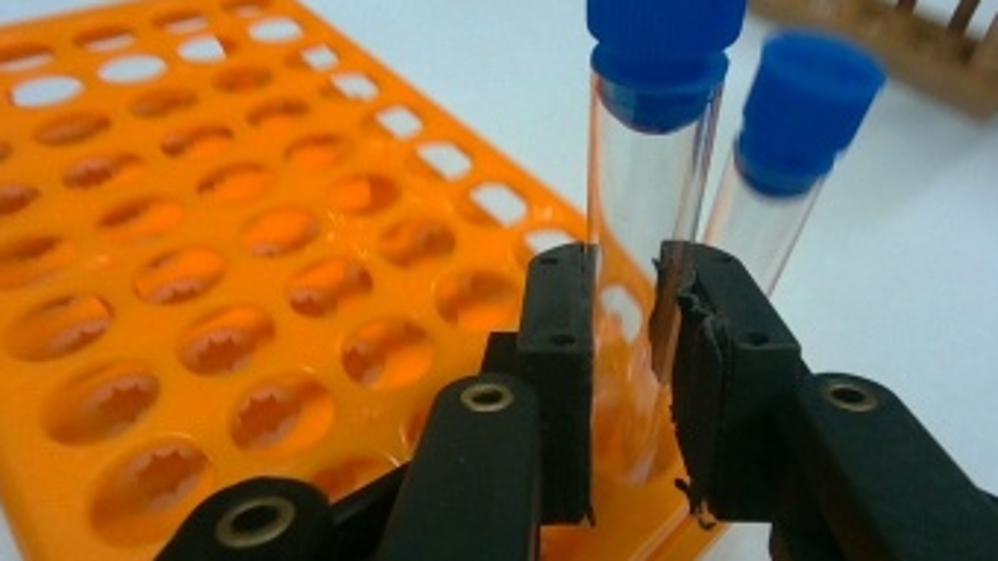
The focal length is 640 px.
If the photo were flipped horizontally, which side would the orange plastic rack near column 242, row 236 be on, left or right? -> Right.
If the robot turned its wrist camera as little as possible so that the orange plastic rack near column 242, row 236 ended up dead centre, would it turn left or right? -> Left.
